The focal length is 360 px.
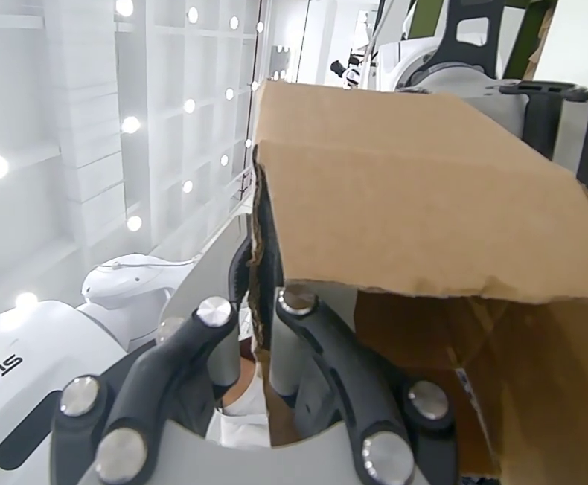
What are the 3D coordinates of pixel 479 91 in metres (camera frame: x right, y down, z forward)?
(0.099, -0.080, 0.180)

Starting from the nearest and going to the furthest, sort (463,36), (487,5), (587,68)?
(487,5) < (463,36) < (587,68)

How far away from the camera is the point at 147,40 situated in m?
4.212

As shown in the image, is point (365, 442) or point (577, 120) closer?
point (365, 442)

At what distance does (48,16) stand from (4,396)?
187.19 inches

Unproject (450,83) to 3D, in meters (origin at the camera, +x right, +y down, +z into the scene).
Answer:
(0.092, -0.092, 0.198)

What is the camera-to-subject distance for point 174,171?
5.431 metres

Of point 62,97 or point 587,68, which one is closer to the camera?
point 587,68

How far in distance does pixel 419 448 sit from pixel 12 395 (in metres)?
0.343

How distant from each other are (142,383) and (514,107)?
19.6cm

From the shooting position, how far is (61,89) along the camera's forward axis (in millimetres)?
3755

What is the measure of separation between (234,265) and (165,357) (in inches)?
1.31

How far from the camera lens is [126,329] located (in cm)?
48.3

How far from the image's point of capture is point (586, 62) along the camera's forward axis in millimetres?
350

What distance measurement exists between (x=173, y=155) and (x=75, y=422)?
570.4 cm

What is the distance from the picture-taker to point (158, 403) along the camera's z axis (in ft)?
0.217

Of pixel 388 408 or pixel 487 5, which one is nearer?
pixel 388 408

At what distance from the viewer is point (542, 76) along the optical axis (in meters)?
0.438

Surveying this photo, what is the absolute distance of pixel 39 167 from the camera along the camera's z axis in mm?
3914

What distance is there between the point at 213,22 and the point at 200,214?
3.247 meters

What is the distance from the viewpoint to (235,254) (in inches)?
4.08

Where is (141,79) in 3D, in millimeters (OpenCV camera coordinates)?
(-2017, -2161, 4384)

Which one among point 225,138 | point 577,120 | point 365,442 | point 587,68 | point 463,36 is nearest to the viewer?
point 365,442
